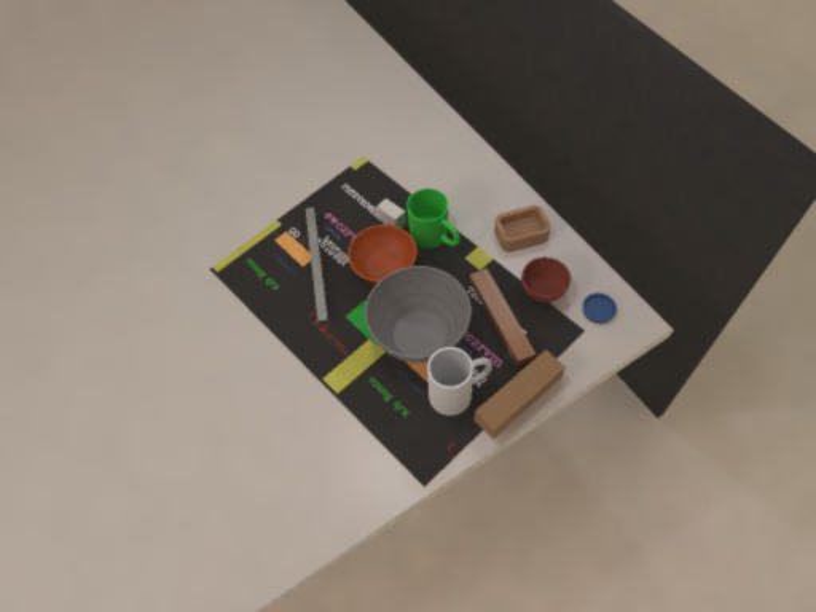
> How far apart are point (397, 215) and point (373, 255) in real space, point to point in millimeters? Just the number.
85
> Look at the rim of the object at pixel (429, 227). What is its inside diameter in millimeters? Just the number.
69
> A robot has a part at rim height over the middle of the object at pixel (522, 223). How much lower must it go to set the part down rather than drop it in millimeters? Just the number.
24
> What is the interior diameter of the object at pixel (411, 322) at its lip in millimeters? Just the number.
165
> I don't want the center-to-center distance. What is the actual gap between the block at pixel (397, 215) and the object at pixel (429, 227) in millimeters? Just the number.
13
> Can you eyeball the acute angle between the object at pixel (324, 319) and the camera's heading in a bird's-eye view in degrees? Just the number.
4
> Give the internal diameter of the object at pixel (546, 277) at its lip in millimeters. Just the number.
78
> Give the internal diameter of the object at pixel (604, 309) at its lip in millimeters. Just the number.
50
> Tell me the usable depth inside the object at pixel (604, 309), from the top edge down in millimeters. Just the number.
7
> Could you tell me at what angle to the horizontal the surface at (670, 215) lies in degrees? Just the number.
90
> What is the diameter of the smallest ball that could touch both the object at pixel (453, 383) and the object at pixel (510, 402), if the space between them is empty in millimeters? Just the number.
23
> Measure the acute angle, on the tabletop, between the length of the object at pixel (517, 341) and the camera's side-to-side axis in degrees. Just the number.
68
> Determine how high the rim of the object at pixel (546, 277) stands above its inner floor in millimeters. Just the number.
36
